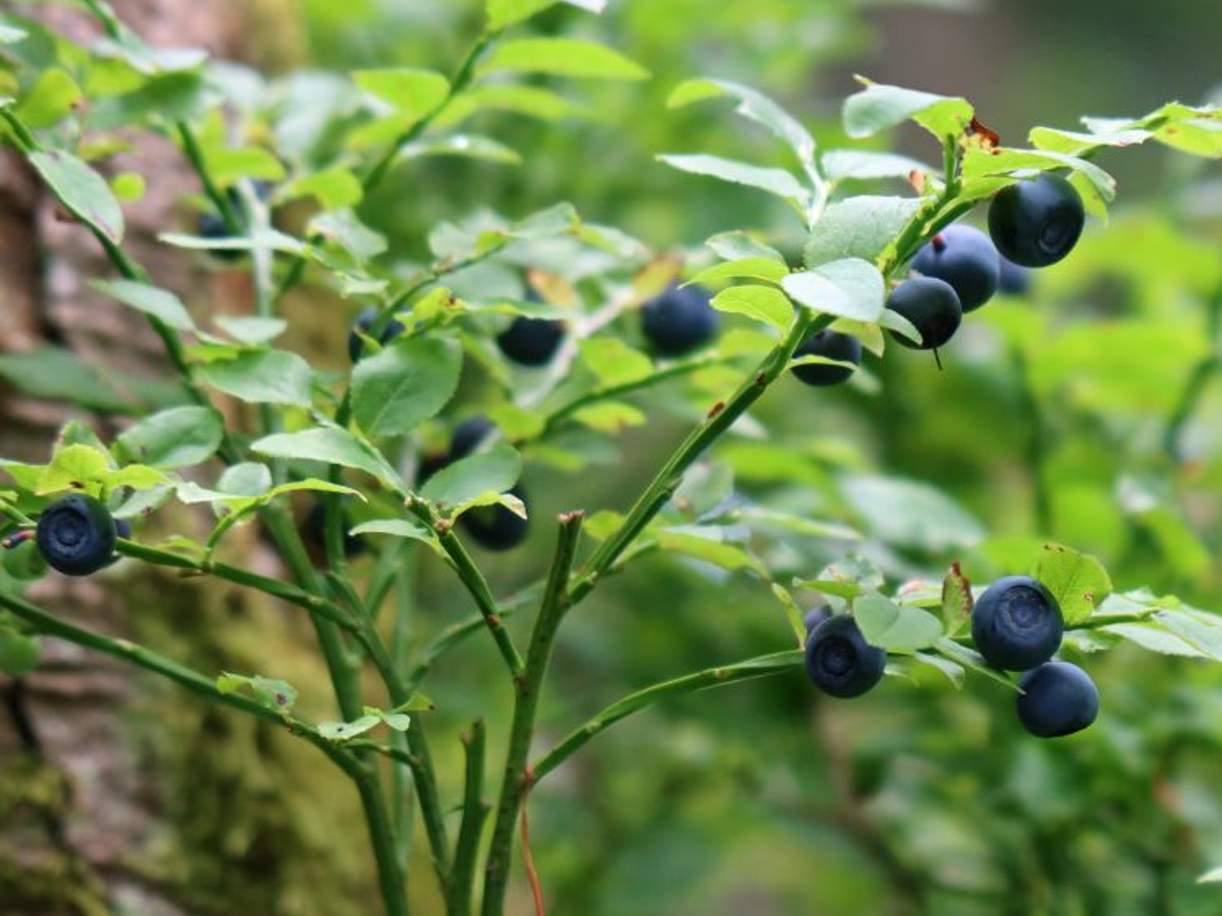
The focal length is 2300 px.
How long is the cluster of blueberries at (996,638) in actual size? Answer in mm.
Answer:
~23 mm
